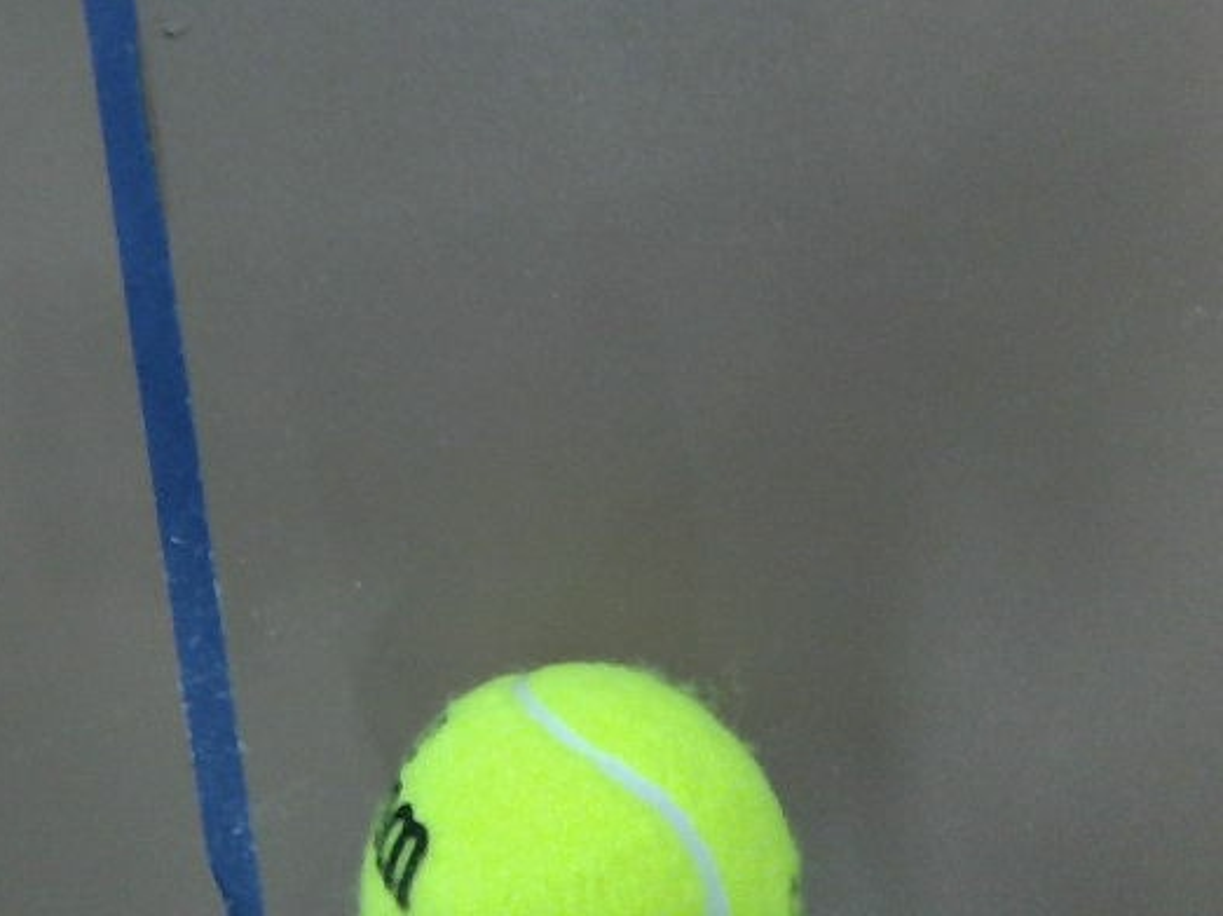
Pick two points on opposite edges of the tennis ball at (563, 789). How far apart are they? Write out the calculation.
True size ≈ 5.8 cm
Edge pixels: (392, 789), (771, 789)
Apparent size = 771 - 392 = 379 px
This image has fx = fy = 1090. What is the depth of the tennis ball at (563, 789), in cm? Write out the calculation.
Depth = focal length × true size / apparent size = 1090 × 5.8 / 379 = 16.7 cm
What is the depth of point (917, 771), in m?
0.199
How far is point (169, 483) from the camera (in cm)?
20.8
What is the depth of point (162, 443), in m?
0.208
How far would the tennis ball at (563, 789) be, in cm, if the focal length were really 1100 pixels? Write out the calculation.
Depth = focal length × true size / apparent size = 1100 × 5.8 / 379 = 16.8 cm
